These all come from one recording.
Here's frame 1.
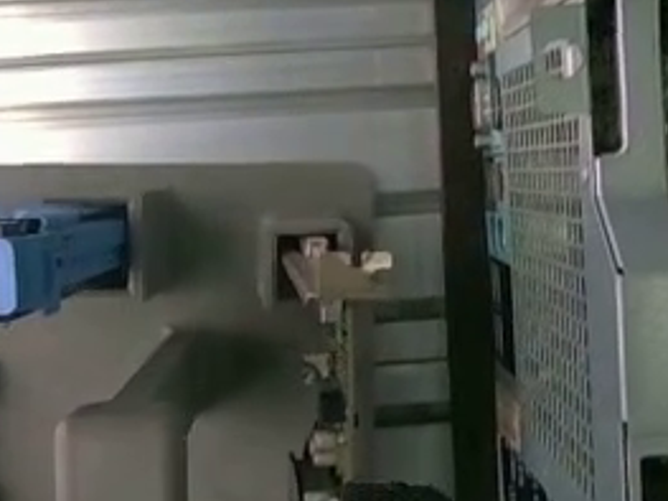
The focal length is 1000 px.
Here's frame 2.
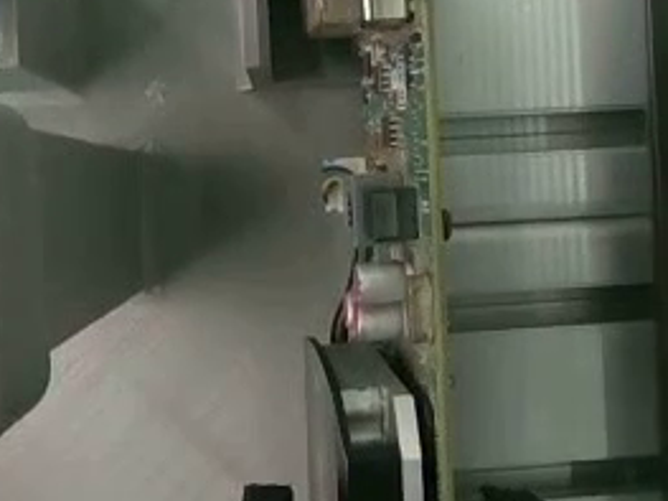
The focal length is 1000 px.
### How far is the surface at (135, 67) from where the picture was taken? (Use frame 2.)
Its depth is about 8.4 inches.

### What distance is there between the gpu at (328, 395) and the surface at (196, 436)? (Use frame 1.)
It's about 3.4 inches.

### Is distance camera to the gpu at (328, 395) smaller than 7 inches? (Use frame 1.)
no

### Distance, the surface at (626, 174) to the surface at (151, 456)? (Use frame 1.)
I'd say 5.0 inches.

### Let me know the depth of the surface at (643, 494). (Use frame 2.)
It's about 8.9 inches away.

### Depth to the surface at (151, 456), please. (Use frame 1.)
9.3 inches or so.

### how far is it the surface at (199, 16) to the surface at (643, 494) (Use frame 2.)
They're about 5.7 inches apart.

